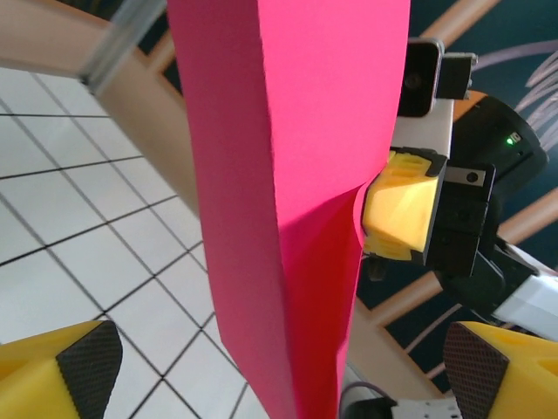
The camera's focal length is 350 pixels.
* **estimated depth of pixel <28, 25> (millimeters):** 552
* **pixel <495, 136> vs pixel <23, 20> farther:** pixel <23, 20>
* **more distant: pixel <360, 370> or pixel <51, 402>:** pixel <360, 370>
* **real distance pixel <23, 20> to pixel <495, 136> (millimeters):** 677
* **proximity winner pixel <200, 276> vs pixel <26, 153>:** pixel <26, 153>
